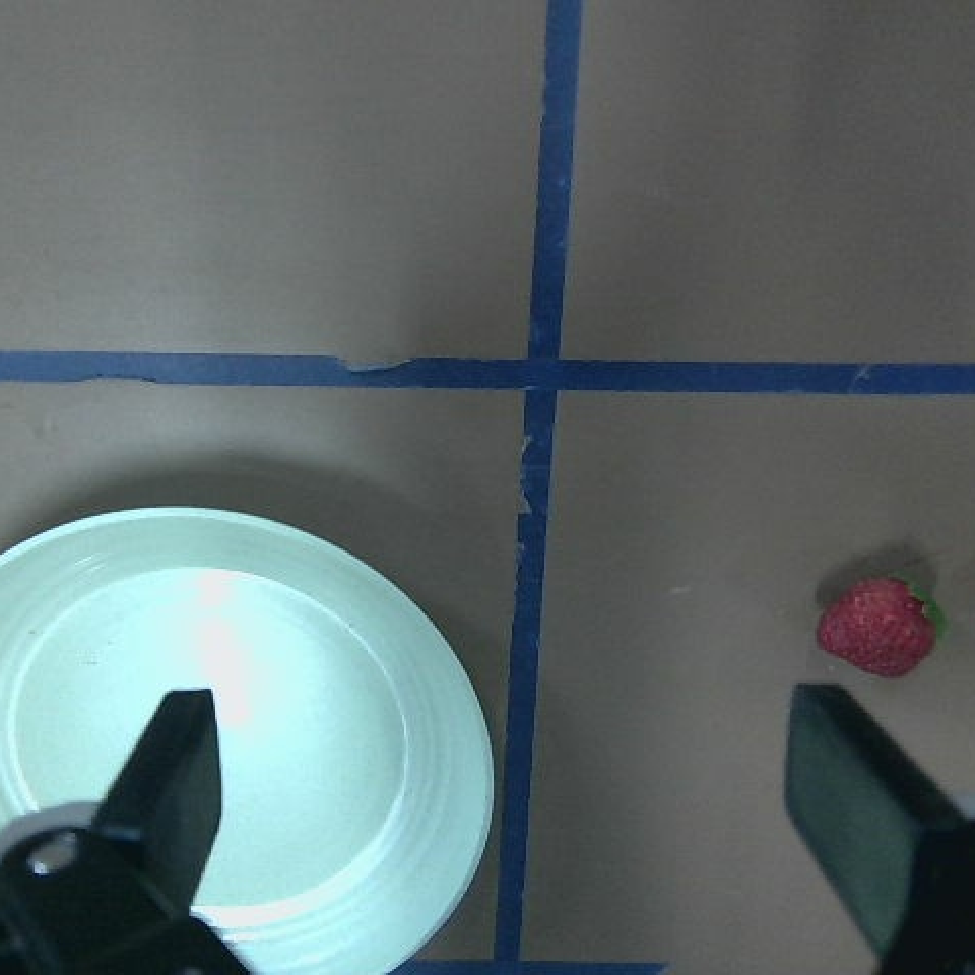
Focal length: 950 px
Operator: How far in front of the tool tip does the berry at (884,628) sit along the tool axis, ignoring sideways offset? Report lengths in cm.
Robot: 13.3
Operator: How far in front of the end effector tip, along its axis, is the plate at (39,671)? Report lengths in cm.
Robot: 14.7
Operator: Which direction and how far sideways to align the fingertips with the berry at (884,628)? Report lengths in cm. Count left as positive.
Robot: -12.5
Operator: sideways offset the plate at (39,671) vs gripper
Report lengths in cm. Positive means left.
Robot: 14.6
